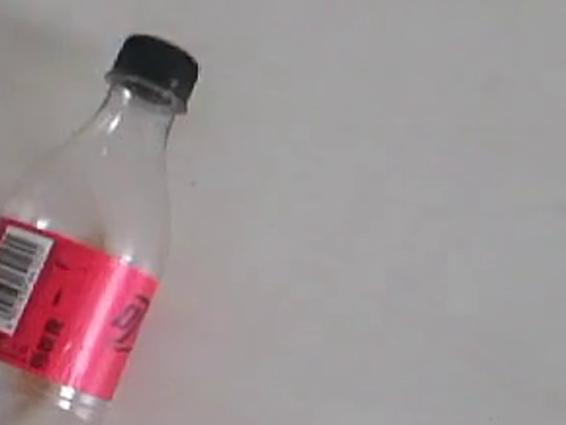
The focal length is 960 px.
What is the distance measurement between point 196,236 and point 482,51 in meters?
0.132

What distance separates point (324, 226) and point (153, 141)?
2.92 inches

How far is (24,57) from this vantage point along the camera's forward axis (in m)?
0.379

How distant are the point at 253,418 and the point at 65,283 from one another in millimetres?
96

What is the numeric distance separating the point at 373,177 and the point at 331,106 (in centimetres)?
3.2

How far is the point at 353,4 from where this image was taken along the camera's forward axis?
0.394 meters

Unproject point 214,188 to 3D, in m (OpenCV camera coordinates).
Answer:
(-0.026, -0.009, 0.373)

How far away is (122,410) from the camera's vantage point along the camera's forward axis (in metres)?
0.352

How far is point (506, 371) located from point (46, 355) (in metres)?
0.172

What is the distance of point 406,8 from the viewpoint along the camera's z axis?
0.395 m

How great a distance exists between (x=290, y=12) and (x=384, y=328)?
130 mm

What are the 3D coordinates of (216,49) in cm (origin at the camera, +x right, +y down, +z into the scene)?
(-2.7, -6.4, 38.6)

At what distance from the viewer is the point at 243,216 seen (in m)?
0.372

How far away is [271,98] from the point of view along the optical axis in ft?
1.256

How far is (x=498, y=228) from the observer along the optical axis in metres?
0.379

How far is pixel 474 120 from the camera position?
387mm

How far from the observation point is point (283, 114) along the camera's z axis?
15.03 inches

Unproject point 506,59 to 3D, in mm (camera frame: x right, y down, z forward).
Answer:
(85, -58, 394)
